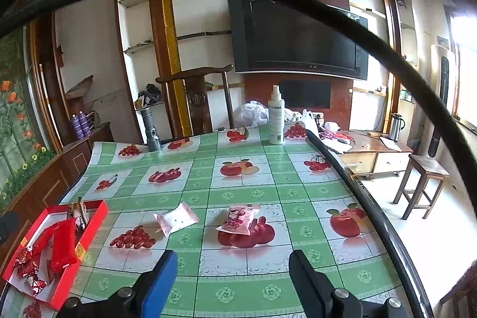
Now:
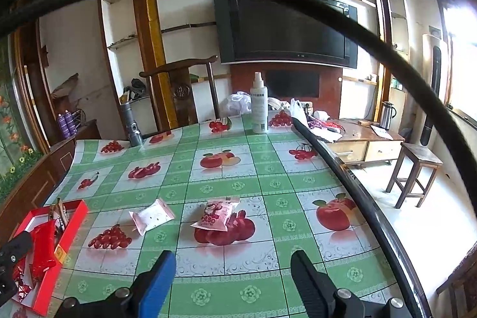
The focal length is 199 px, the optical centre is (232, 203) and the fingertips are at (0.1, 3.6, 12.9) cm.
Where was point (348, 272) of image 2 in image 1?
[358, 274]
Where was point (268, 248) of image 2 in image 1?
[287, 251]
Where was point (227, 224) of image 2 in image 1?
[249, 228]
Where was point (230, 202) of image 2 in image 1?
[252, 208]
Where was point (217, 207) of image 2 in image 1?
[240, 213]
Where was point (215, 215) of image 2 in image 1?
[239, 220]
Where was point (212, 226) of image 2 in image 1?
[235, 230]
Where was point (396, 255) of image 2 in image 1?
[402, 261]
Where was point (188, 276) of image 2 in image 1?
[213, 276]
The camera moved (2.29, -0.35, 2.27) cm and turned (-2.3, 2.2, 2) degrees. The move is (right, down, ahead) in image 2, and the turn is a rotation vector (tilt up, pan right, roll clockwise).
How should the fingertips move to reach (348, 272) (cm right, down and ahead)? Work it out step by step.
Same point in image 1: (358, 274)
Lens distortion: too large to triangulate
Depth ≈ 20.7 cm
Right of the camera ≈ 14.5 cm
Down from the camera ≈ 8.7 cm
Offset = (right, down, depth) − fingertips = (14.5, 8.7, 20.7) − (0.1, 3.6, 12.9) = (14.4, 5.1, 7.8) cm
Between the fingers? no
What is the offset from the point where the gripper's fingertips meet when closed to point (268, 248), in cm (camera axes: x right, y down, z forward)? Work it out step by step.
Same point in image 1: (287, 251)
Lens distortion: too large to triangulate
Depth ≈ 25.3 cm
Right of the camera ≈ 4.8 cm
Down from the camera ≈ 5.9 cm
Offset = (right, down, depth) − fingertips = (4.8, 5.9, 25.3) − (0.1, 3.6, 12.9) = (4.7, 2.3, 12.4) cm
Between the fingers? no
